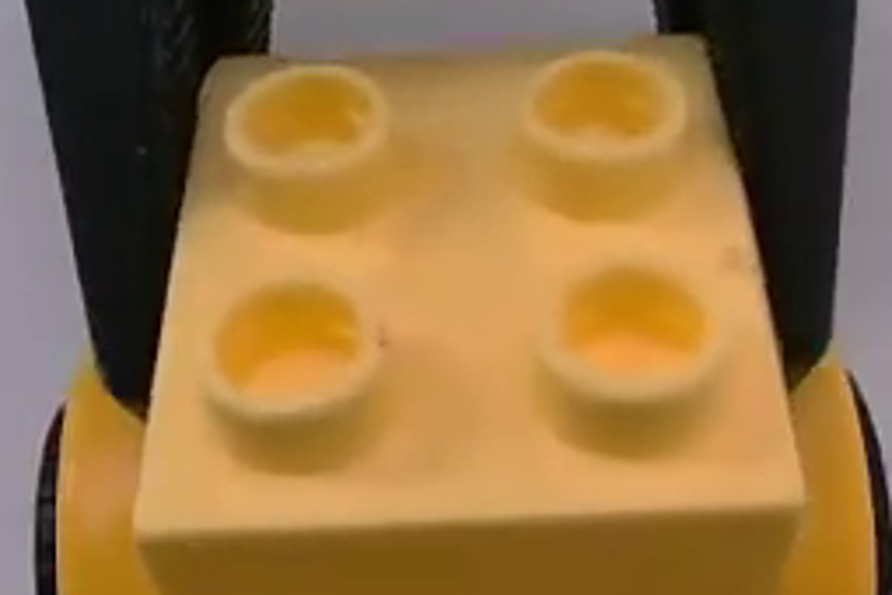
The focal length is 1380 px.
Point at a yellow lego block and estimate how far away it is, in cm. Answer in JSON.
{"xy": [477, 456], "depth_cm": 7.2}
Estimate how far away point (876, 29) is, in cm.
18.2
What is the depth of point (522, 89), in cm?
8.8
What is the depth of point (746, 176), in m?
0.08
